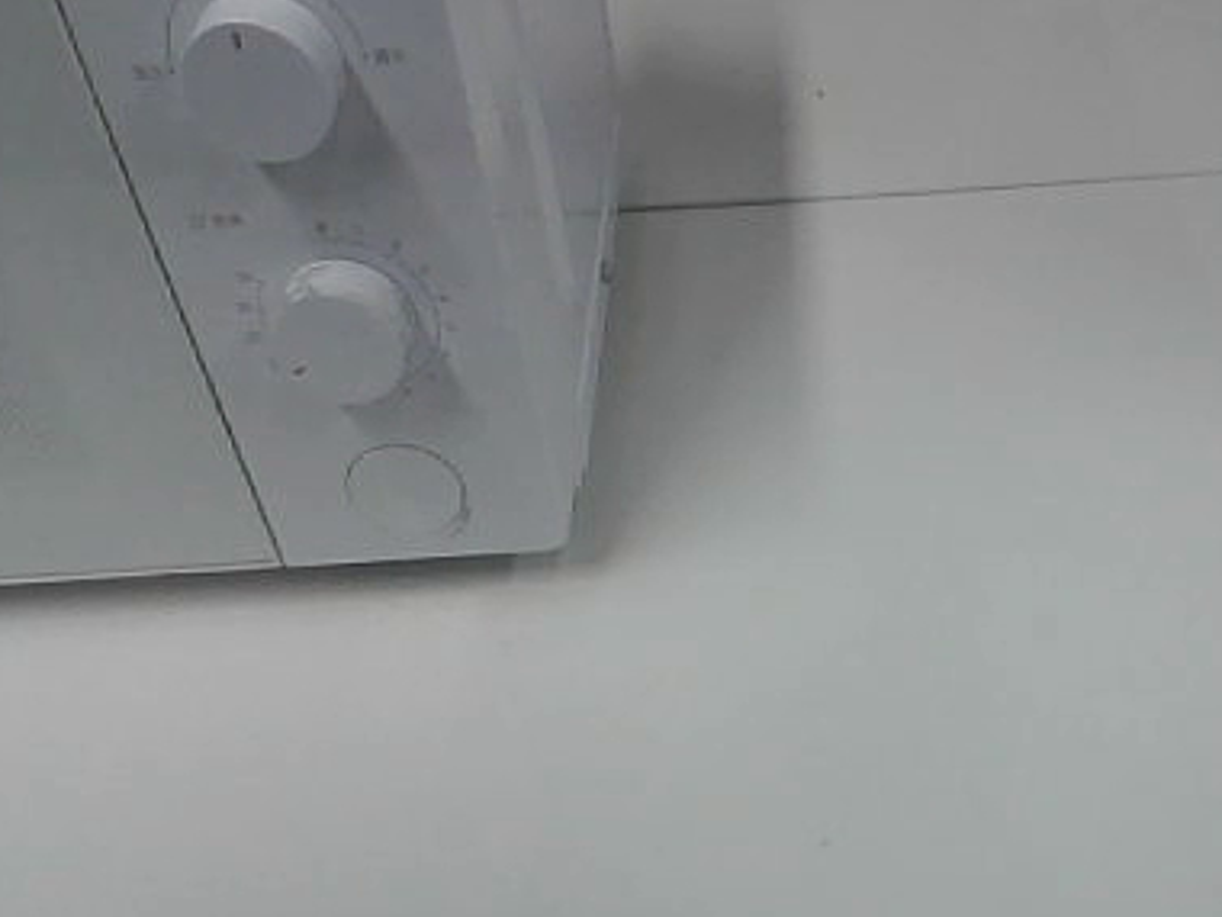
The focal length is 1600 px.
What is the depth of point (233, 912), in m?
0.439
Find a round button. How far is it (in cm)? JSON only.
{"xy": [262, 59], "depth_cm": 39.1}
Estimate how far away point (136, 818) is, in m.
0.461
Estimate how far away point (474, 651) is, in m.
0.511
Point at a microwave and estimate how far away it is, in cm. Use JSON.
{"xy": [220, 262], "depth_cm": 44.5}
